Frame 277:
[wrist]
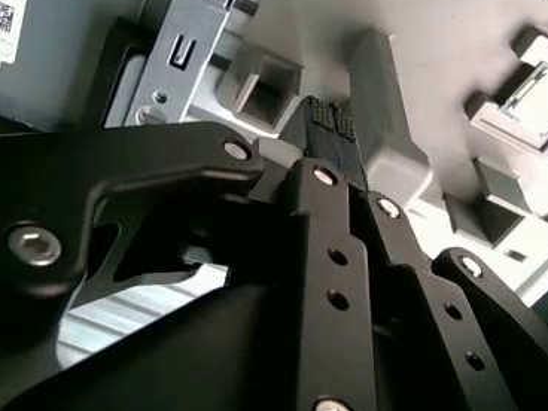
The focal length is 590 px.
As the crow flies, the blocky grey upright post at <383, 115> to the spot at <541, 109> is 14.8 cm.
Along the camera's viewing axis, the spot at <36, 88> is 20.5 cm out.
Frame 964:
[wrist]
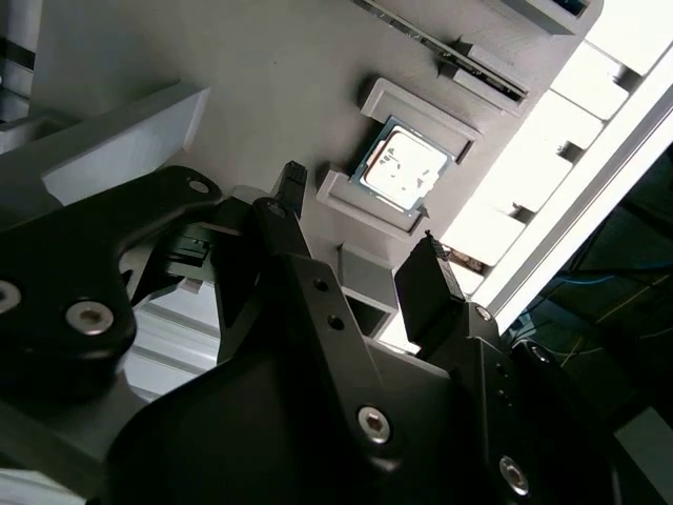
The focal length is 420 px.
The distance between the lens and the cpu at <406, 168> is 20.0 cm.
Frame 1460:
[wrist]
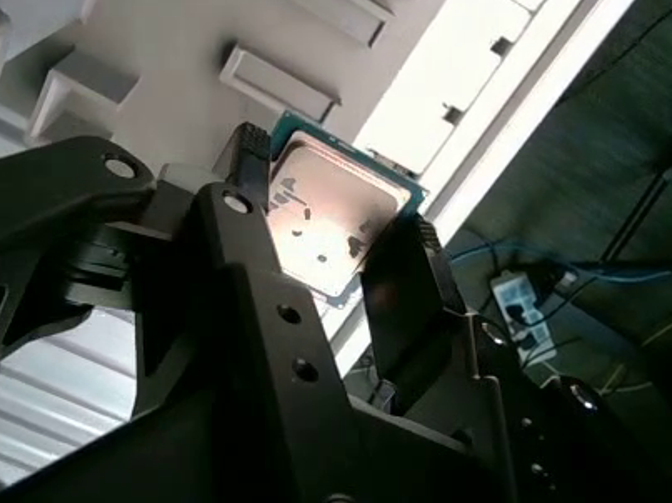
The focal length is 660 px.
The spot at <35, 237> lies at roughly 8.6 cm from the camera.
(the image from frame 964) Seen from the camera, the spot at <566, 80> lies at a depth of 20.0 cm.
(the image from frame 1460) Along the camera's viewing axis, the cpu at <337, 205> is 14.9 cm out.
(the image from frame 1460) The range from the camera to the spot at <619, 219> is 133.3 cm.
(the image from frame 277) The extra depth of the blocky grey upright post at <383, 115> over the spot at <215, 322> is 17.5 cm.
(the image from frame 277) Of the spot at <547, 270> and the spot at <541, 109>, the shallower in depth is the spot at <541, 109>.
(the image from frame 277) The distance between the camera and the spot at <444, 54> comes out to 34.6 cm.
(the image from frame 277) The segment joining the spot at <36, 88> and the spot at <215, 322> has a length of 15.6 cm.
